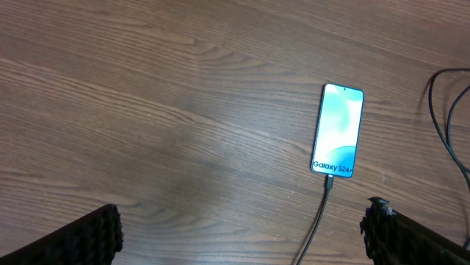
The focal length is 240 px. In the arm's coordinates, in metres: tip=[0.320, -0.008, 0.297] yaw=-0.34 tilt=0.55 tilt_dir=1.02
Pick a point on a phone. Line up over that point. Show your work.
Phone: at (335, 148)
Going straight down, the gripper lands at: (211, 167)
Error right in the image ~ 0.212 m
Error up in the image ~ 0.035 m
Image right, in the arm's axes = (cos(yaw), sin(yaw)) = (cos(-0.34), sin(-0.34)) = (0.943, -0.333)
Image up, in the arm's axes = (-sin(yaw), cos(yaw)) = (0.333, 0.943)
Move = error right * image right + error up * image up = 0.212 * (0.943, -0.333) + 0.035 * (0.333, 0.943) = (0.212, -0.038) m
Goal = tip + move = (0.320, -0.008) + (0.212, -0.038) = (0.532, -0.046) m
Length of the move = sqrt(0.212**2 + (-0.038)**2) = 0.215 m
Lined up before moving (within 0.02 m)? 0.215 >= 0.02, so no
